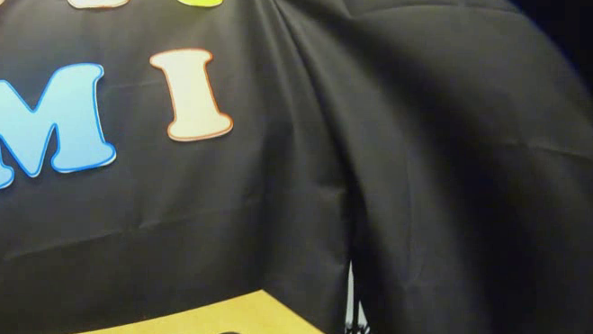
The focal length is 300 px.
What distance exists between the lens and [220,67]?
2.270ft

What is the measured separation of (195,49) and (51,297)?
2.451ft

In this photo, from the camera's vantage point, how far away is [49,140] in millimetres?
427

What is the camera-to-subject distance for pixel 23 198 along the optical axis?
0.37 m

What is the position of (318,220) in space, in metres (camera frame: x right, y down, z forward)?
(0.057, 0.143, 0.701)

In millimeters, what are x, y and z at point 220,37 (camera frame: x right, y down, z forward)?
(-165, -416, 717)

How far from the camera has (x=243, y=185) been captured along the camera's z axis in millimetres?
657

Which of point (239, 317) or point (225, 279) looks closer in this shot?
point (239, 317)

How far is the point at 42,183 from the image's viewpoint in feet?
1.32

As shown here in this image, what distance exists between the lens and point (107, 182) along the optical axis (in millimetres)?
488

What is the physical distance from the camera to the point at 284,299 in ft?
2.19

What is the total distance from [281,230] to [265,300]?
21.6 cm

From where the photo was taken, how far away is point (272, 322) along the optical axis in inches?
16.54

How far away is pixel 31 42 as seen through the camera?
1.346 ft

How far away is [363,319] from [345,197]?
1.301ft

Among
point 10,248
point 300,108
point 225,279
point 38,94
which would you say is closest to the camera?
point 10,248

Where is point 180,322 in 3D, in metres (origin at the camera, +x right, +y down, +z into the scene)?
(-0.190, 0.307, 0.406)

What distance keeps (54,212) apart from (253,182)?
44.6 centimetres

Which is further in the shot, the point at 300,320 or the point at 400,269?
the point at 400,269

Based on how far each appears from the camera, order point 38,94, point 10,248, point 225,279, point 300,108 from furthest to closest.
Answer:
point 300,108 > point 225,279 > point 38,94 > point 10,248

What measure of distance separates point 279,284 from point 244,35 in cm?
77.2

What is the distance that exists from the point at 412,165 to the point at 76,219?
728 mm

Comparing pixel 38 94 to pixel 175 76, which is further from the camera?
pixel 175 76
